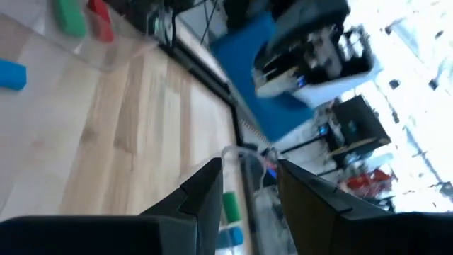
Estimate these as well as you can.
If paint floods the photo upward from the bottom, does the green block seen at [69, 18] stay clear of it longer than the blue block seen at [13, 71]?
Yes
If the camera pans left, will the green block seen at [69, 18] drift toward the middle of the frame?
Yes
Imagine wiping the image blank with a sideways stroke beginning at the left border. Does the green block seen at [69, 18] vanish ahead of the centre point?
Yes
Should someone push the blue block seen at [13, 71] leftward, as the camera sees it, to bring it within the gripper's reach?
No
